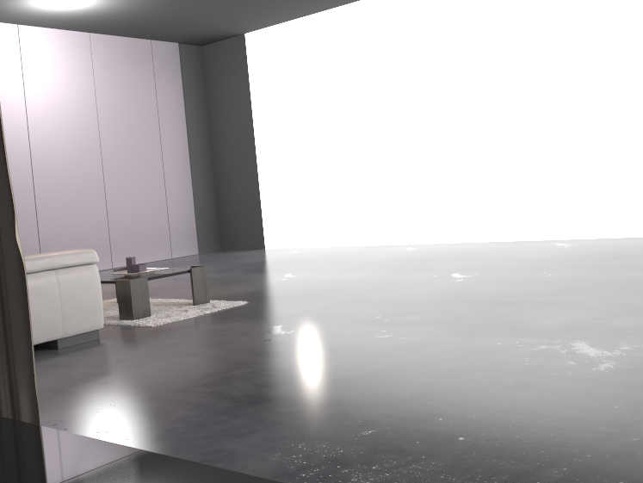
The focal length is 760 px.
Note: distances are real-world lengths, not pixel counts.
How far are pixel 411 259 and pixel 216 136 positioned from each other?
4.58 meters

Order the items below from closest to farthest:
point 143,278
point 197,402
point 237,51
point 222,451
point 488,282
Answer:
point 222,451 < point 197,402 < point 143,278 < point 488,282 < point 237,51

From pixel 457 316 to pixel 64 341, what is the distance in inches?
86.1

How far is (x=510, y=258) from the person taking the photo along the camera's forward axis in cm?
674

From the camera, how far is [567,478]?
1920mm

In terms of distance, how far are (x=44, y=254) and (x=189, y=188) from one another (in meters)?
6.51

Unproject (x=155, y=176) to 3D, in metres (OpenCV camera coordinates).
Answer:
(-2.24, -0.88, 10.16)

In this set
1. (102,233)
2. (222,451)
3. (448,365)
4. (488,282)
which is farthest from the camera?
(102,233)

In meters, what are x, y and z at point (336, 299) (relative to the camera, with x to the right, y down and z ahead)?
(0.10, 0.39, 5.23)

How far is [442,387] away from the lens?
9.23ft

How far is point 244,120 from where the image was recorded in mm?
10578

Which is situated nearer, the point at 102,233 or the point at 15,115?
the point at 15,115

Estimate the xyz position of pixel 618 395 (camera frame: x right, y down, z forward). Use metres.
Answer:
(0.96, 0.50, 2.55)

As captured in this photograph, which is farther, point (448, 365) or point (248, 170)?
point (248, 170)

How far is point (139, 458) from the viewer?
139 centimetres

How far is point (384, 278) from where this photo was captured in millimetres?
6133

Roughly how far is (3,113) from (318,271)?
13.8ft

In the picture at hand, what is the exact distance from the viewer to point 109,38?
31.5 ft

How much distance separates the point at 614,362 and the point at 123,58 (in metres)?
8.26

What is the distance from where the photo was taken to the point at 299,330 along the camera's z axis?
4.19 metres

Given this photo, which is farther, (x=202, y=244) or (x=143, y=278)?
(x=202, y=244)

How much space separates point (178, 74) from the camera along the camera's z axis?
10.5 metres

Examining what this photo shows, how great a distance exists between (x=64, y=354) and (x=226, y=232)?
7.00 metres
